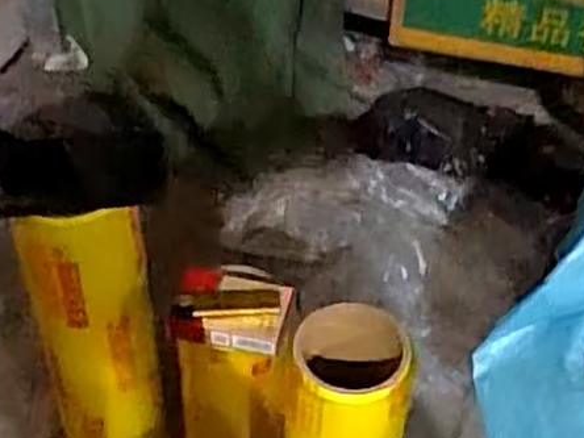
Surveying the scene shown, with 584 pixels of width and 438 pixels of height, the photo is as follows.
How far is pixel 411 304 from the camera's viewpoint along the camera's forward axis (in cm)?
101.7

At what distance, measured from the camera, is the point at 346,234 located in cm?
112.1

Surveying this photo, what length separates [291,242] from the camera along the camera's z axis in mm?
1157

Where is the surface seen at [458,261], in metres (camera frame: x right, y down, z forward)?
(0.194, 0.049, 1.065)

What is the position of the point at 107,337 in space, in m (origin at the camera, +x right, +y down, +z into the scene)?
(-0.146, 0.096, 0.768)

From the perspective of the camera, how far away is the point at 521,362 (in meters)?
0.61

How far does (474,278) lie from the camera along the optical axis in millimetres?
1056

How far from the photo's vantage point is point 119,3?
1.20m

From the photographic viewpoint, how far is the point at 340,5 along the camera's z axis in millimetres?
1341

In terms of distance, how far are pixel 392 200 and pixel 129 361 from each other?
18.37 inches

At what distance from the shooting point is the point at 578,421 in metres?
0.57

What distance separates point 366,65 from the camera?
1.47 m

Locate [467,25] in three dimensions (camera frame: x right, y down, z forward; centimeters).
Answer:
(21.2, -22.9, 110.6)

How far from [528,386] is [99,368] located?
370 millimetres
